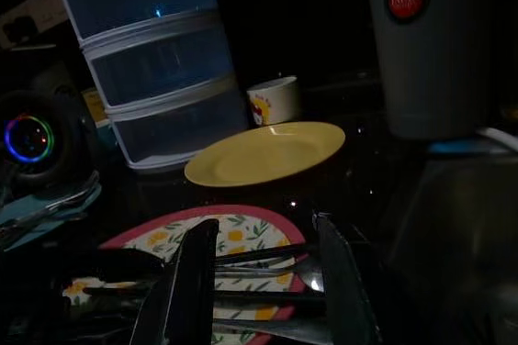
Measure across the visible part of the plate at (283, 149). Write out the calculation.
Actual span: about 21.0 cm
Opposite edges: (186, 174), (344, 134)
Span in pixels = sqrt((344 - 186)^2 + (174 - 134)^2) = 163 px
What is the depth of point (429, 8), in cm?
37.1
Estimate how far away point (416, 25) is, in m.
0.383
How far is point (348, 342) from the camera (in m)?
0.076
